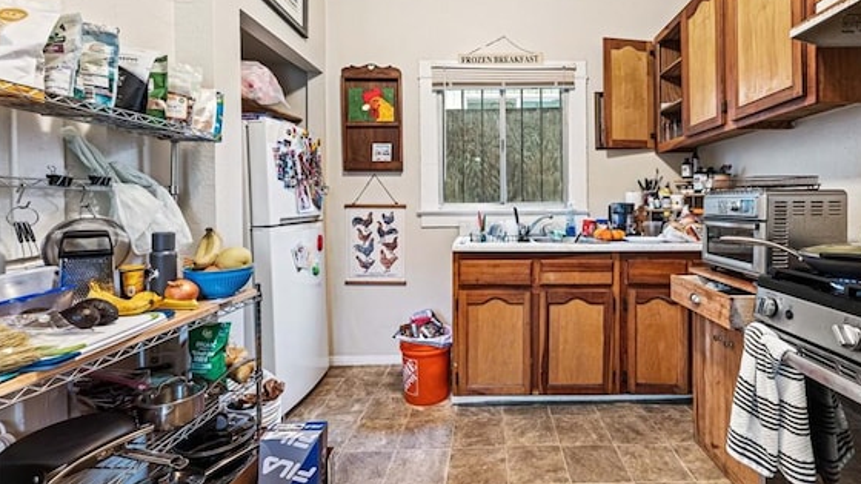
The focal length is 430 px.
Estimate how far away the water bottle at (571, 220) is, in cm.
300.2
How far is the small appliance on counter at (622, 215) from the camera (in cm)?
292.2
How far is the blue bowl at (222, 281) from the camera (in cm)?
137.6
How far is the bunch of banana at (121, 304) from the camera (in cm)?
115.2
